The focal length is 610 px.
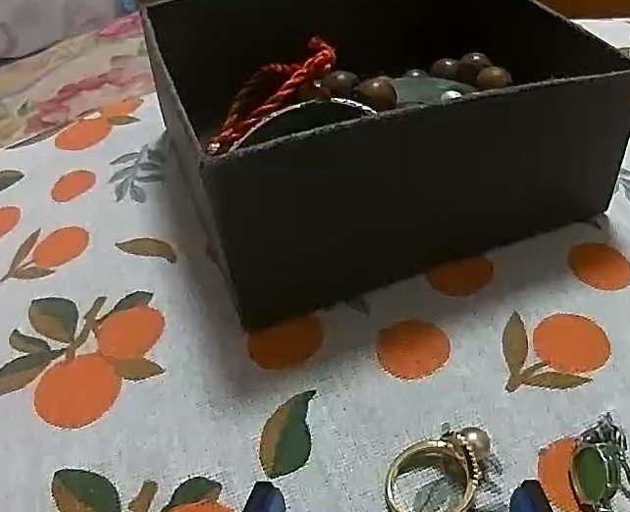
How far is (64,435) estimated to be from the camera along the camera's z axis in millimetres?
144

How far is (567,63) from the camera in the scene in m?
0.182

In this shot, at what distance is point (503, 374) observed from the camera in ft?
0.478

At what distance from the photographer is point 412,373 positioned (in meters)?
0.149

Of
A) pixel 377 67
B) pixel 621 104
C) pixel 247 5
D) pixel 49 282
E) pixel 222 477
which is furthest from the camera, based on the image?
pixel 377 67

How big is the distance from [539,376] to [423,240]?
48mm

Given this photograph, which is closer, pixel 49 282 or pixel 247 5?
pixel 49 282

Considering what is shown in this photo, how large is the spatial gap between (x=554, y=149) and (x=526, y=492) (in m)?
0.097

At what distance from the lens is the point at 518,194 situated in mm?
166

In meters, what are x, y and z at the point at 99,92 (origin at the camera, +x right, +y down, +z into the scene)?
(-0.385, -0.297, 1.002)

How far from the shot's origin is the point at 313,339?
0.160 meters

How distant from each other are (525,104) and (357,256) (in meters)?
0.059

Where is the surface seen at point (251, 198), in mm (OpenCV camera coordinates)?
(-14, -13, 134)

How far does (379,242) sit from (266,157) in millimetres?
45

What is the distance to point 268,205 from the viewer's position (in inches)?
5.38

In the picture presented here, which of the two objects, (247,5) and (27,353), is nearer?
(27,353)

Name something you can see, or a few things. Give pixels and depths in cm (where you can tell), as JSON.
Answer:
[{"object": "black open box", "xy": [401, 171], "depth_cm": 14.4}, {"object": "orange-print cloth", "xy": [28, 426], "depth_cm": 14.8}, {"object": "green-stone bracelet", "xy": [607, 494]}, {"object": "red cord", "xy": [284, 82]}, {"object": "gold ring", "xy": [436, 480]}]

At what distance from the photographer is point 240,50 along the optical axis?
233 mm
